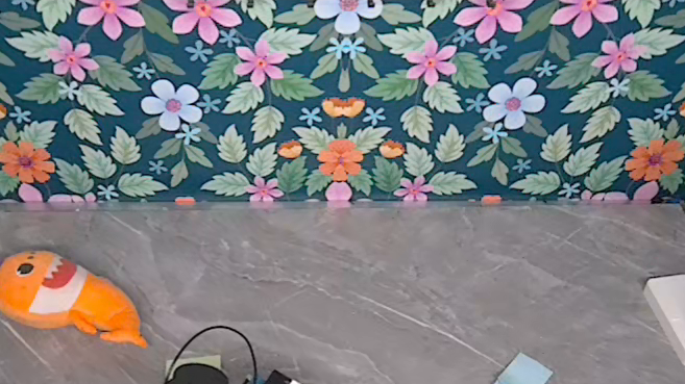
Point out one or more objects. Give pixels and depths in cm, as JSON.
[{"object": "orange clownfish plush toy", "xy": [46, 289], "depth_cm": 101.7}]
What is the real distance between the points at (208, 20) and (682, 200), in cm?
81.9
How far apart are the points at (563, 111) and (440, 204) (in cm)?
23.9
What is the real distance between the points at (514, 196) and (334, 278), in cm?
35.4
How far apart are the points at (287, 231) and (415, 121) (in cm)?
26.0
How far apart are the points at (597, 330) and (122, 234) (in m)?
0.726
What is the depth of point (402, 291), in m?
1.126
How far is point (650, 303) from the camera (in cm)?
110.1
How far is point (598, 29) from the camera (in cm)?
103.2
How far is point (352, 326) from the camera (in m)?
1.089
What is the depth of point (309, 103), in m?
1.120
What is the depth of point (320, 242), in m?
1.184
